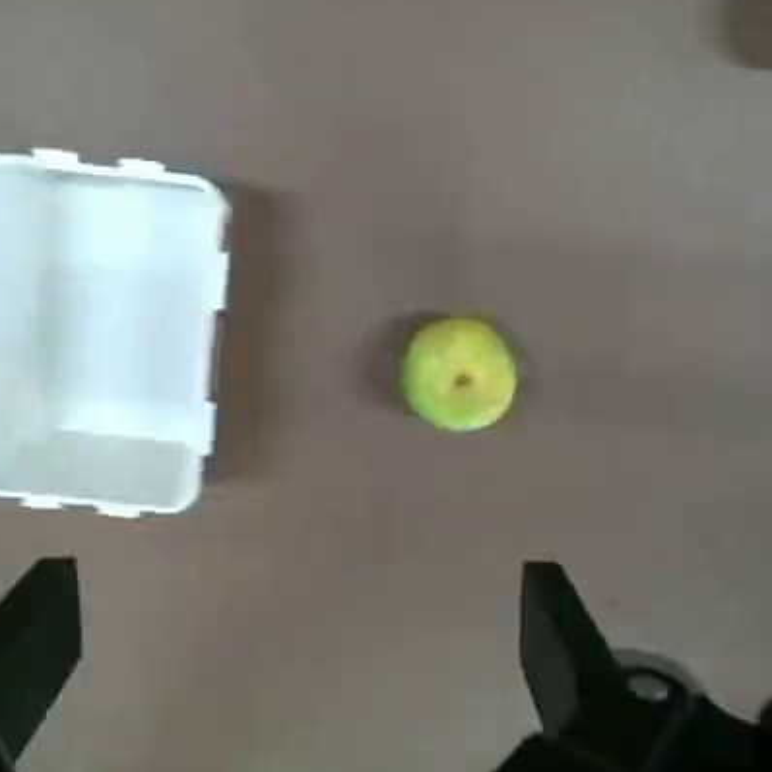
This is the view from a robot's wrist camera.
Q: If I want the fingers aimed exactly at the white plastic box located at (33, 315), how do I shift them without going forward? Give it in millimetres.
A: Move 221 millimeters left and 10 millimeters up to align with the white plastic box.
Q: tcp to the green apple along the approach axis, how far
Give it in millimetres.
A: Approx. 359 millimeters.
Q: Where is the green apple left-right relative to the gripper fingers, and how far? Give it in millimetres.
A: Estimate: 81 millimeters right.
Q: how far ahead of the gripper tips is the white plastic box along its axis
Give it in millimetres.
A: 384 millimeters from the fingertips.
